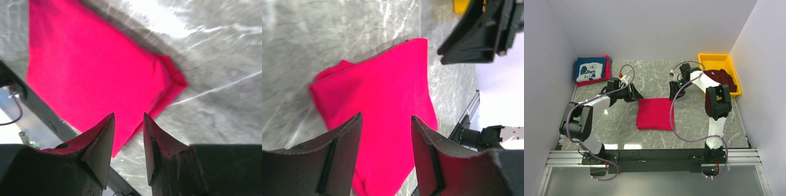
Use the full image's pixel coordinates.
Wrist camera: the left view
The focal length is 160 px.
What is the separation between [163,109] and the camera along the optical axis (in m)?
0.188

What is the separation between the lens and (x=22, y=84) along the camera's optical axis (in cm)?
46.5

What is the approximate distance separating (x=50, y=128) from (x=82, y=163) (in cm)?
51.4

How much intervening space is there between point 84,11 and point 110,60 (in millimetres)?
57

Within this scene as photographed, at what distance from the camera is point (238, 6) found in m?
0.111

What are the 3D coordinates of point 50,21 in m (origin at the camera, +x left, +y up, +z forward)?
(0.105, 0.096, 0.200)

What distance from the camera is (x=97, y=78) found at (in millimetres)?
203

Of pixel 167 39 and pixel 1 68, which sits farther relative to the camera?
pixel 1 68

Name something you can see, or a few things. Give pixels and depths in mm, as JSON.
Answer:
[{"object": "red t-shirt", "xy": [90, 69], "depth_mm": 201}]

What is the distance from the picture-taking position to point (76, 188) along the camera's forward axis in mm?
63

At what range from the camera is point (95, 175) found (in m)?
0.080

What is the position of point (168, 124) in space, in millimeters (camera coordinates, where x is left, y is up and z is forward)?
(-45, -35, 209)

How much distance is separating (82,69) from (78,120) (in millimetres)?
100

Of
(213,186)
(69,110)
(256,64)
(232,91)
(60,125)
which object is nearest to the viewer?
(213,186)

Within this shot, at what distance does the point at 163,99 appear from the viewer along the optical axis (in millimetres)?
177

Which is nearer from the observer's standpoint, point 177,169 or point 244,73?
point 177,169

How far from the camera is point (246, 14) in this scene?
0.111 m

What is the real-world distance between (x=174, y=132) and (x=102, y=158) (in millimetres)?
134
